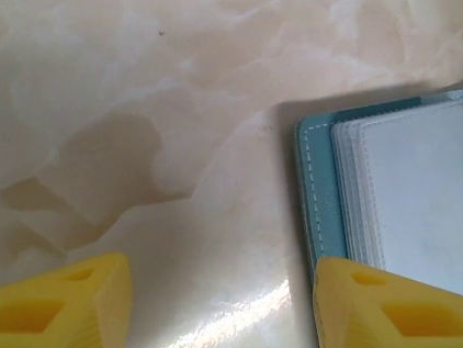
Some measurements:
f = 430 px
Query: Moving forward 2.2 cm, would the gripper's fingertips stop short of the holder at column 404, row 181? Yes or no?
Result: yes
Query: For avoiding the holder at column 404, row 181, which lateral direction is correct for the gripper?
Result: left
